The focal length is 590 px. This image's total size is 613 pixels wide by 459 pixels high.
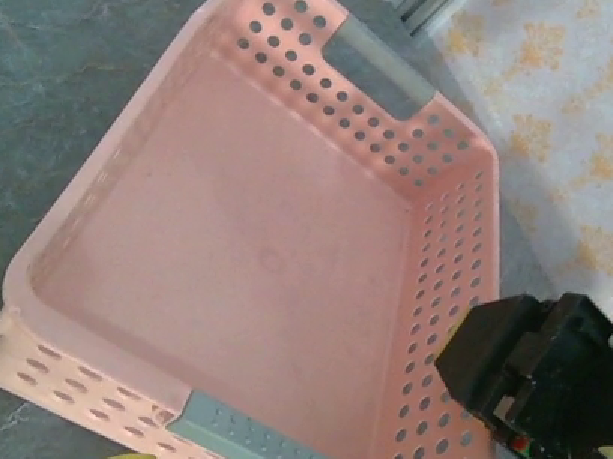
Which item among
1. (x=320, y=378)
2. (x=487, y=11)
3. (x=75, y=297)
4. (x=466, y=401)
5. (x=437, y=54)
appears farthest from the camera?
(x=437, y=54)

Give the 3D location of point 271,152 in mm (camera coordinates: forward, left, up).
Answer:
(391, 22, 50)

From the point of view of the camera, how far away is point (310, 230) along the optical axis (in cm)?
37.6

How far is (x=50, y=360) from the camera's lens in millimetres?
194

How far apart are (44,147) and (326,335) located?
0.175 metres

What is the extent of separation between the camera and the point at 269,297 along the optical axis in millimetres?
327

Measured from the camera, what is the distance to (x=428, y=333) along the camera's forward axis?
0.345m

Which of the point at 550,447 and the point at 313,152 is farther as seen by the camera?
the point at 313,152

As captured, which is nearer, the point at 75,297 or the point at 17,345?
the point at 17,345

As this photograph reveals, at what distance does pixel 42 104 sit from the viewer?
1.046 ft

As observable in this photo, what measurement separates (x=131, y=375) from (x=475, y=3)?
24.04 inches

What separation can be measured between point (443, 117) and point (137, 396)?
28.8 cm

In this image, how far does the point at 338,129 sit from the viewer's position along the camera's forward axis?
426mm

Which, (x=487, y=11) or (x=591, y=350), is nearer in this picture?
(x=591, y=350)

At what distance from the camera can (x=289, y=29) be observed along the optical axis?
0.398 meters

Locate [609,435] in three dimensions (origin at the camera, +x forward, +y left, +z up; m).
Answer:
(0.196, -0.108, -0.073)

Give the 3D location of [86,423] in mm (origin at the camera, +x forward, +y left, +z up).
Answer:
(236, 86, -76)

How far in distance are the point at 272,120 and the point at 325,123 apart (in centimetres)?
3.9

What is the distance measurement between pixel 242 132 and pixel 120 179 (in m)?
0.100

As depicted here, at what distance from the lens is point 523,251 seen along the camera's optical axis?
55.8 centimetres

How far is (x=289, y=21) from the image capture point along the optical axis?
0.395m

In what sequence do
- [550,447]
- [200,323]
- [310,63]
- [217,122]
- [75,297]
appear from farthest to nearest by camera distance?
[310,63] > [217,122] > [200,323] > [75,297] > [550,447]

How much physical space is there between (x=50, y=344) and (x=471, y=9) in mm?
619
